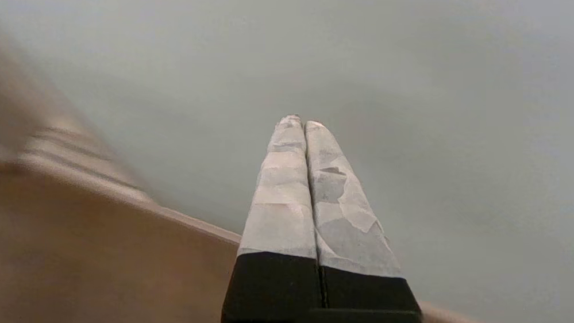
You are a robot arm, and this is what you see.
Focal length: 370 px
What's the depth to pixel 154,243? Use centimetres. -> 91.8
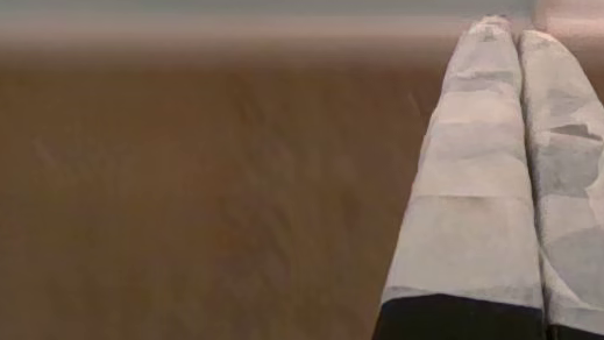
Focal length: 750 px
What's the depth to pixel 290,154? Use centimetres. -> 85.4
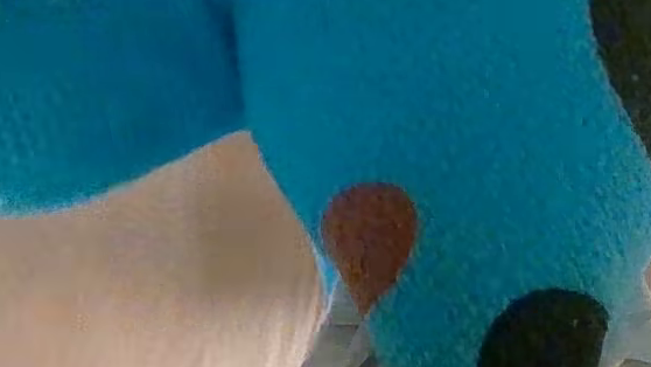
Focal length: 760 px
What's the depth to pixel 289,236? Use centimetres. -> 54.7
